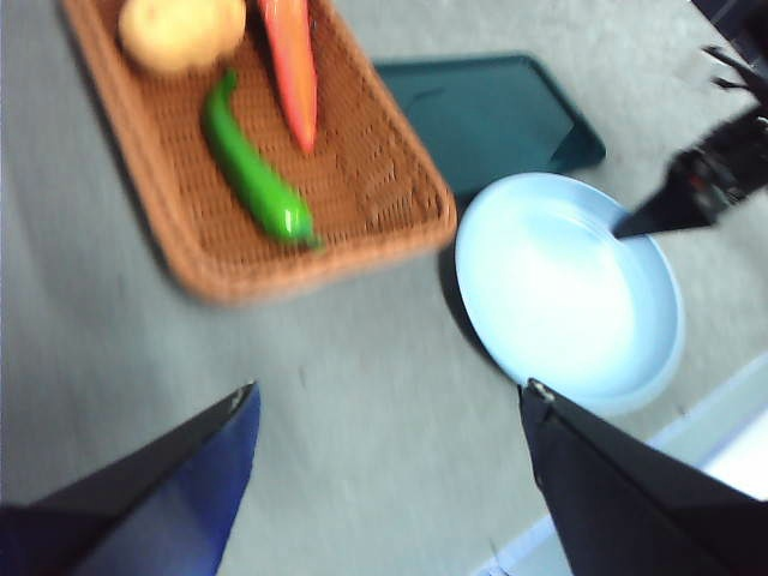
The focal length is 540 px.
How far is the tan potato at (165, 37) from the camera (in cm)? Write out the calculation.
Real size: about 8.4 cm
Endpoints: (120, 37), (241, 37)
Apparent size = 241 - 120 = 121 px
Distance from the camera = focal length * real size / apparent size = 540 * 8.4 / 121 = 37.5 cm
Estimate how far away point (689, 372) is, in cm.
48.3
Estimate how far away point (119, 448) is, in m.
0.292
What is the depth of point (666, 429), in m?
0.441
